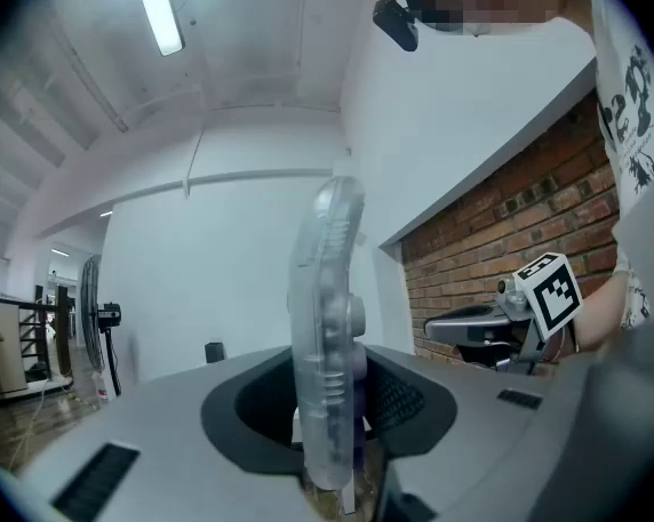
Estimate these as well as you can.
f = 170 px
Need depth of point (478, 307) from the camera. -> I'd estimate 20.0 centimetres.
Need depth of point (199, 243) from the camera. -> I'd estimate 113.9 centimetres.
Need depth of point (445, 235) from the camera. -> I'd estimate 77.1 centimetres.
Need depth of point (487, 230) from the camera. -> I'd estimate 54.3 centimetres.
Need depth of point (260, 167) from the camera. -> I'd estimate 128.0 centimetres.
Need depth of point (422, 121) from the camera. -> I'd estimate 61.6 centimetres.
